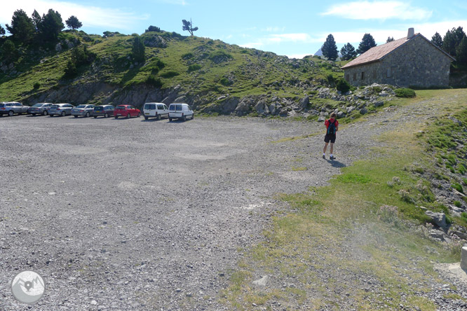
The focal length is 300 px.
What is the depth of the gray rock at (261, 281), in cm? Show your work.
Edge pixels: (252, 284), (268, 276)
Real size ≈ 33.5 cm
Apparent size = √((268 - 252)² + (284 - 276)²) = 18 px
Distance = focal length × real size / apparent size = 300 × 33.5 / 18 = 558.3 cm
